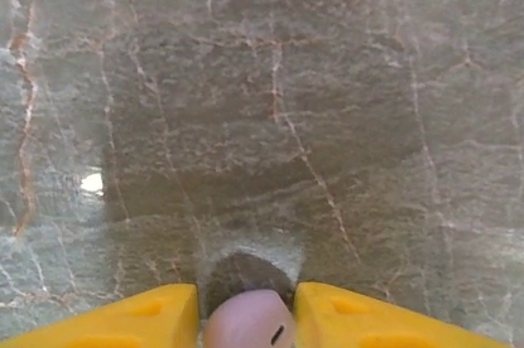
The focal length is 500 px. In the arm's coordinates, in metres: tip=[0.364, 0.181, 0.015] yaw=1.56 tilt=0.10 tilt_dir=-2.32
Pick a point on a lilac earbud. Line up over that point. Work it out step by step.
Lilac earbud: at (244, 338)
Spot straight below the gripper: (248, 302)
Error right in the image: about 0.000 m
Error up in the image: about 0.001 m
Image right, in the arm's axes = (cos(yaw), sin(yaw)) = (cos(1.56), sin(1.56)) = (0.011, 1.000)
Image up, in the arm's axes = (-sin(yaw), cos(yaw)) = (-1.000, 0.011)
Move = error right * image right + error up * image up = 0.000 * (0.011, 1.000) + 0.001 * (-1.000, 0.011) = (-0.001, 0.000) m
New position = tip + move = (0.364, 0.181) + (-0.001, 0.000) = (0.363, 0.181) m
Length of the move = sqrt((-0.001)^2 + 0.000^2) = 0.001 m
Lined up to begin with (within 0.02 m)? 0.001 < 0.02, so yes
